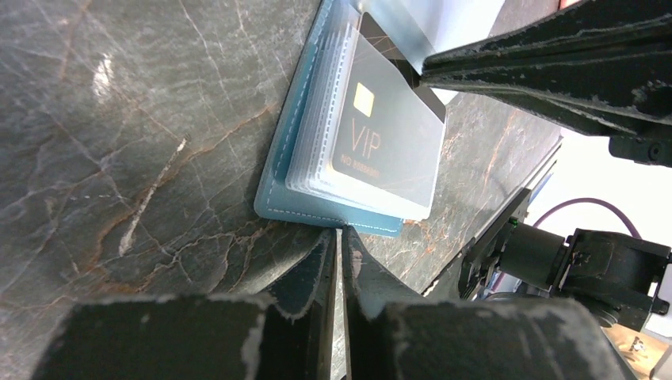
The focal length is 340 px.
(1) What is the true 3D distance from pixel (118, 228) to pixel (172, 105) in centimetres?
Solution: Roughly 3.3 cm.
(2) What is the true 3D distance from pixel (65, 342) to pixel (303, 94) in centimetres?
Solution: Roughly 9.2 cm.
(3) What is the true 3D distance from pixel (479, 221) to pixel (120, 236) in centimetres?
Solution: Roughly 31.8 cm.
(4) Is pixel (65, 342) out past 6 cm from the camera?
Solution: no
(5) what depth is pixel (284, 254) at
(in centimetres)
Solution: About 13.4 cm.
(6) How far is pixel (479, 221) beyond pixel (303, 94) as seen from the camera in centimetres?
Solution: Roughly 22.8 cm.
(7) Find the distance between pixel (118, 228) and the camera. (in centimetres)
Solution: Approximately 8.4 cm.
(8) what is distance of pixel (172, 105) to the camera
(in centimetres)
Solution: The camera is 8.5 cm from pixel (172, 105).
